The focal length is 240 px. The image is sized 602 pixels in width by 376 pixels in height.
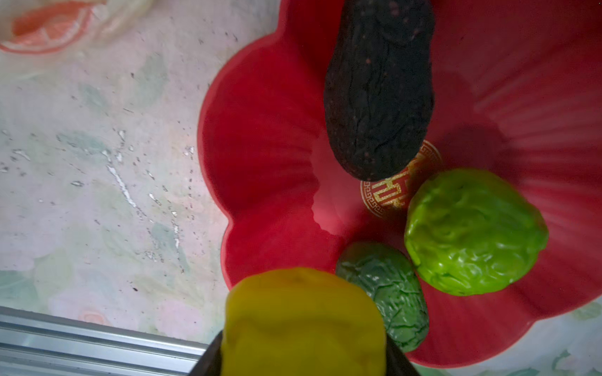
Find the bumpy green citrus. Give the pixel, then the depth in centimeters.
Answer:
[474,232], 12.6 centimeters

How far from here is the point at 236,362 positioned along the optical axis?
6.7cm

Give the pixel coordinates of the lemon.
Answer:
[302, 331]

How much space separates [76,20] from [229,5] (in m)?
0.092

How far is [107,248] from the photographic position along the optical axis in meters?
0.196

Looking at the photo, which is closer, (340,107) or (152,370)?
(340,107)

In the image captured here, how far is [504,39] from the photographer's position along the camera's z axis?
0.141 metres

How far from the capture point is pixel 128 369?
24.4 centimetres

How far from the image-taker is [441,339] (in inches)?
7.19

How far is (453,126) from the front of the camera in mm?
166

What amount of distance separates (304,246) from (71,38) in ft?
0.640

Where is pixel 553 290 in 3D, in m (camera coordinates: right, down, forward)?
(0.176, 0.067, 0.166)

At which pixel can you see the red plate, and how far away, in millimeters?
[265,129], 138 millimeters

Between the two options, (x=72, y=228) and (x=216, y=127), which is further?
(x=72, y=228)

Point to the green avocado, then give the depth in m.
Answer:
(386, 294), 0.146 m

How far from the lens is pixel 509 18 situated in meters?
0.136

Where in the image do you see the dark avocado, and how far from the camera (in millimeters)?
(379, 84), 105 millimeters

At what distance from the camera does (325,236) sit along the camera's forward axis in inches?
7.59

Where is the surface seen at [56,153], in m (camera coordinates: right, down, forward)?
(-0.178, -0.023, 0.170)

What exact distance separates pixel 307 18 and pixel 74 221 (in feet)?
0.735

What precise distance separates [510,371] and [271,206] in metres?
0.314

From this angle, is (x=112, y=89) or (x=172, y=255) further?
(x=172, y=255)
